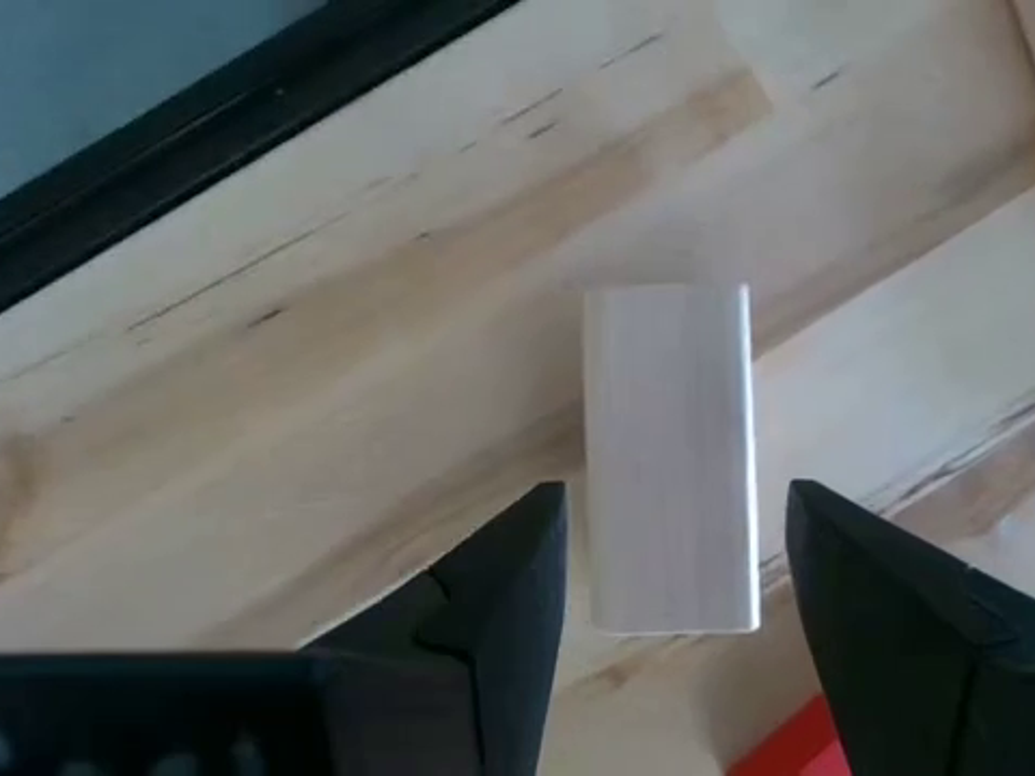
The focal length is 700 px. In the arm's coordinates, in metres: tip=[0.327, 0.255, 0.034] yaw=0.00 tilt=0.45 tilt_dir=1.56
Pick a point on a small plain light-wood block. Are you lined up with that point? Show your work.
Small plain light-wood block: at (665, 333)
Going straight down, the gripper lands at: (680, 502)
Gap right in the picture ≈ -0.002 m
Gap up in the picture ≈ 0.029 m
Picture right, in the arm's axes = (cos(yaw), sin(yaw)) = (cos(0.00), sin(0.00)) = (1.000, 0.000)
Picture up, in the arm's axes = (-sin(yaw), cos(yaw)) = (0.000, 1.000)
Move = gap right × picture right + gap up × picture up = -0.002 × (1.000, 0.000) + 0.029 × (0.000, 1.000) = (-0.002, 0.029) m
Goal = tip + move = (0.327, 0.255) + (-0.002, 0.029) = (0.325, 0.284) m
Length of the move = √((-0.002)² + 0.029²) = 0.029 m
Lined up (within 0.02 m)? 0.029 ≥ 0.02, so no
